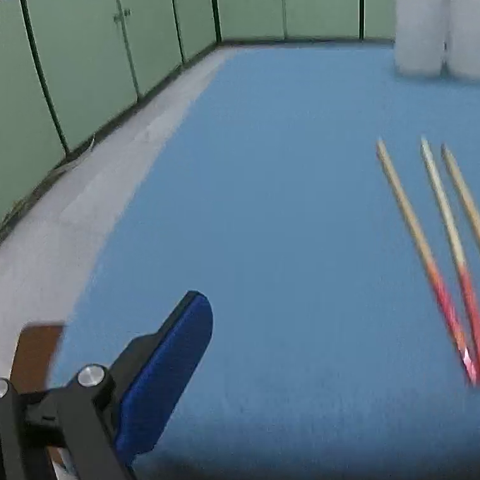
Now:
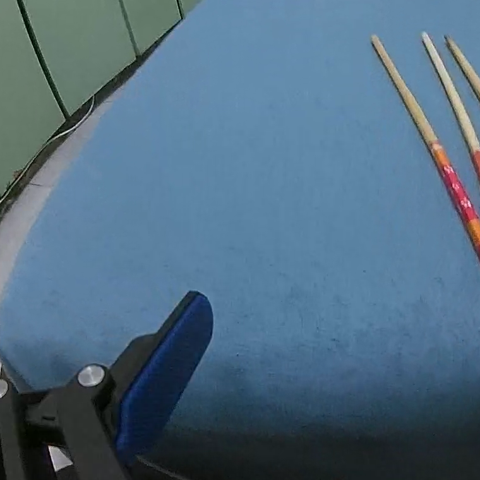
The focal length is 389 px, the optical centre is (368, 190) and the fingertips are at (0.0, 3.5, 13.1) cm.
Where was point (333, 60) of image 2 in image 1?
[341, 165]
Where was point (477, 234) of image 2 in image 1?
[458, 338]
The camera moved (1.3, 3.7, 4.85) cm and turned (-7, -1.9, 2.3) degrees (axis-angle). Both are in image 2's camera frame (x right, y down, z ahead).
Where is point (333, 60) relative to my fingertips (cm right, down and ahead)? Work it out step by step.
Same point in image 1: (341, 165)
Lens distortion: too large to triangulate
Depth: about 27.8 cm
Right of the camera: about -2.6 cm
Down from the camera: about -9.7 cm
From the fingertips = (right, down, depth) - fingertips = (-2.6, -9.7, 27.8) - (0.0, 3.5, 13.1) = (-2.6, -13.2, 14.7) cm
Between the fingers? no
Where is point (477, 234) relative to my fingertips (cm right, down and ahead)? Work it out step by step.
Same point in image 1: (458, 338)
Lens distortion: too large to triangulate
Depth: about 15.3 cm
Right of the camera: about 4.5 cm
Down from the camera: about 1.8 cm
From the fingertips = (right, down, depth) - fingertips = (4.5, 1.8, 15.3) - (0.0, 3.5, 13.1) = (4.5, -1.7, 2.2) cm
Between the fingers? no
